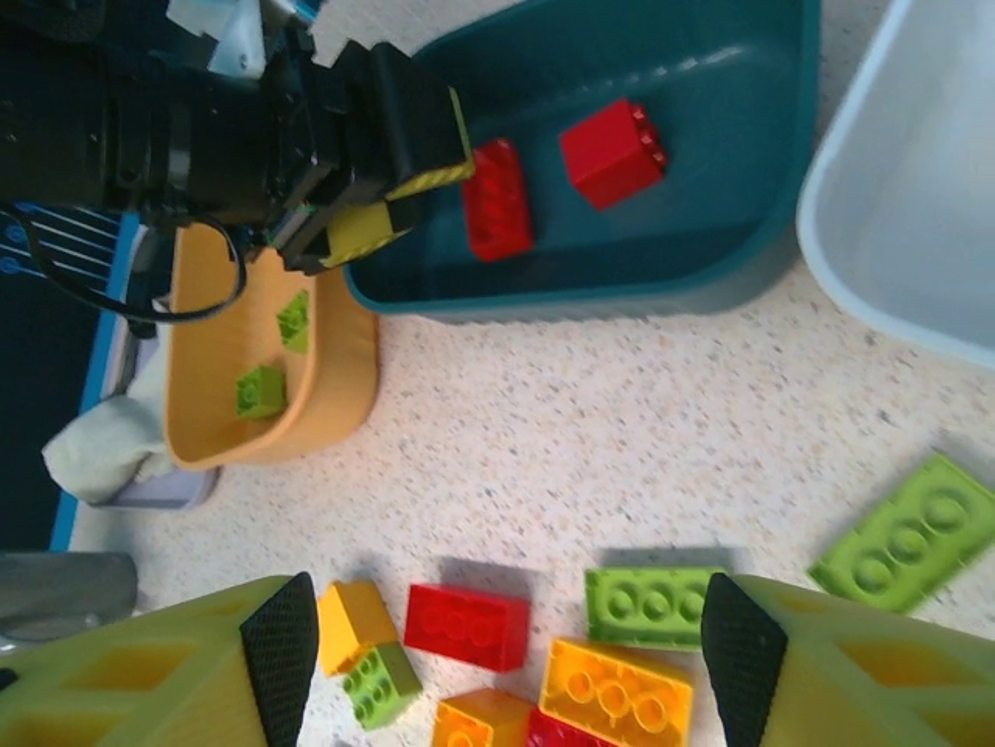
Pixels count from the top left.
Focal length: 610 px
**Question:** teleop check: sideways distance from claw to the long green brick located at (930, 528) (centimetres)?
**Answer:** 14.7 cm to the right

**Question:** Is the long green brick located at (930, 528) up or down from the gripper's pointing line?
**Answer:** down

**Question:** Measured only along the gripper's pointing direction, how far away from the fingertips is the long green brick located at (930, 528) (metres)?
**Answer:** 0.097 m

